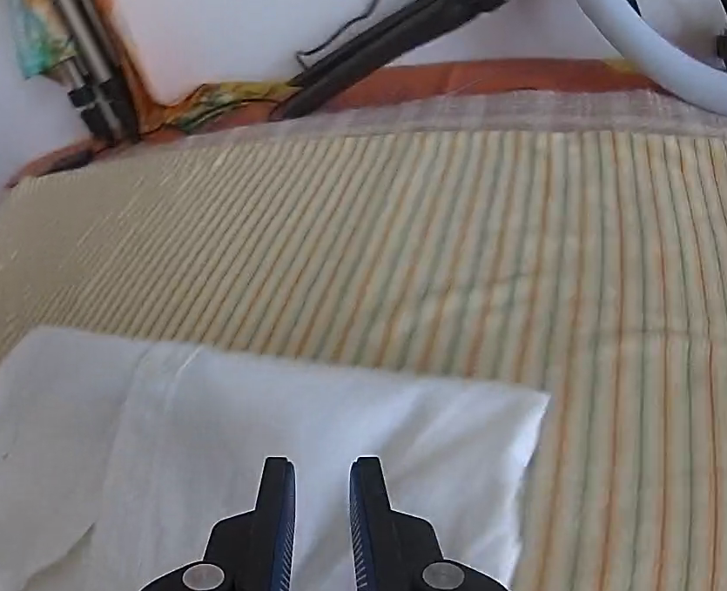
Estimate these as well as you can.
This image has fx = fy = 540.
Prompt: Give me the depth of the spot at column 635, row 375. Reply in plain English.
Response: Seen from the camera, the spot at column 635, row 375 lies at a depth of 16.9 cm.

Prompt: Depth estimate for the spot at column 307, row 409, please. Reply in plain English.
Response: Along the camera's viewing axis, the spot at column 307, row 409 is 17.9 cm out.

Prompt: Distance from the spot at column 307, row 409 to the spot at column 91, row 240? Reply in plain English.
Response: Measured point to point, the spot at column 91, row 240 and the spot at column 307, row 409 are 26.0 cm apart.

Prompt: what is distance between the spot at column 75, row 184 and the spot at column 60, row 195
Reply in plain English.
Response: The spot at column 75, row 184 and the spot at column 60, row 195 sit about 1.8 cm from each other.

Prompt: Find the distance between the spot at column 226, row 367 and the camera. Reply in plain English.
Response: From the look of it, the spot at column 226, row 367 is 19.4 cm from the camera.

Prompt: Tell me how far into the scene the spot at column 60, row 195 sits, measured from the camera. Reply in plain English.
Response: The distance between the lens and the spot at column 60, row 195 is 43.9 cm.

